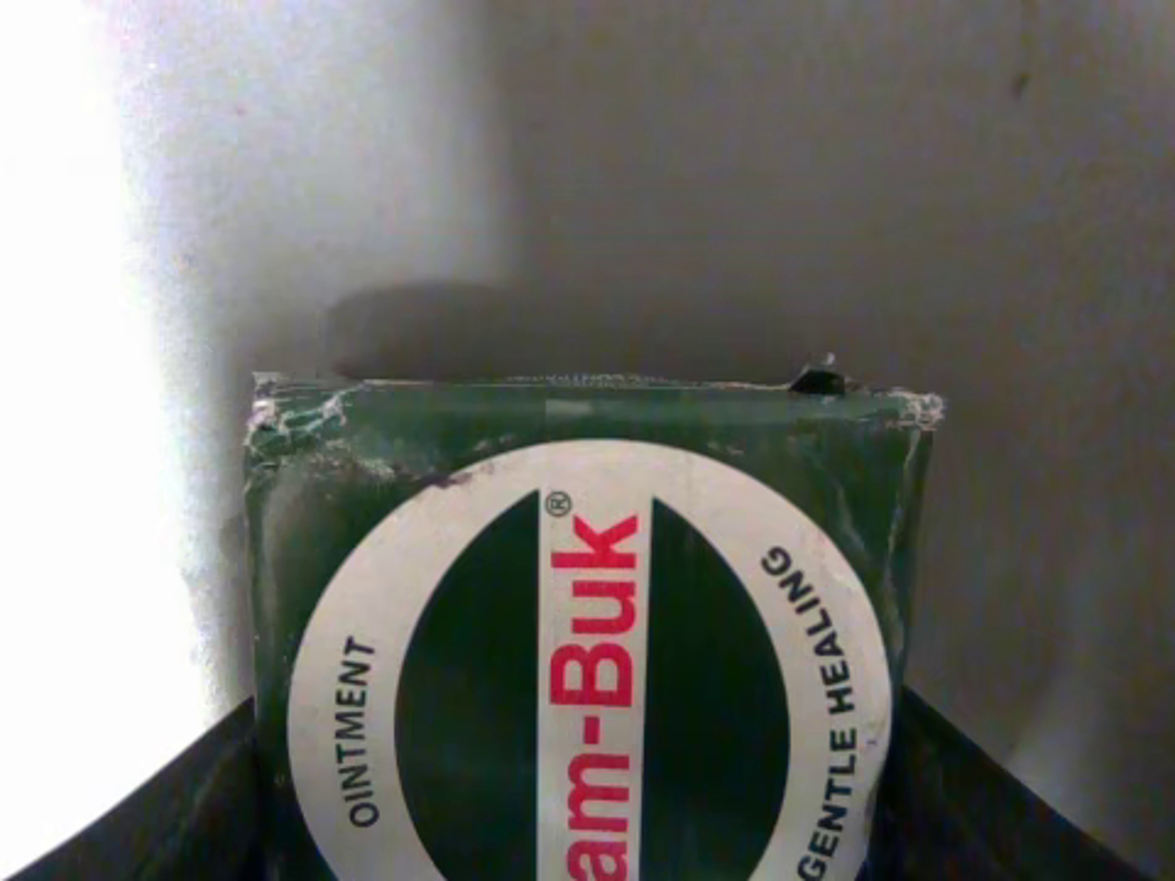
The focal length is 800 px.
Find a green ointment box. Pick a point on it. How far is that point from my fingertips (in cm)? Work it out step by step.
Where the fingertips would meet: at (549, 723), depth ≈ 9.5 cm
Green ointment box: at (586, 561), depth ≈ 6.7 cm
Ahead = object depth - fingertip depth = 6.7 - 9.5 = -2.8 cm
Right of the fingertips ≈ 0.3 cm
Down from the fingertips ≈ -2.4 cm
Straight-line distance = sqrt(ahead^2 + right^2 + down^2) = sqrt((-2.8)^2 + 0.3^2 + (-2.4)^2) = 3.7 cm
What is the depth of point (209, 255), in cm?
8.7
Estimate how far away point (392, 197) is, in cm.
8.6
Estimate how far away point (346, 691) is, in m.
0.069
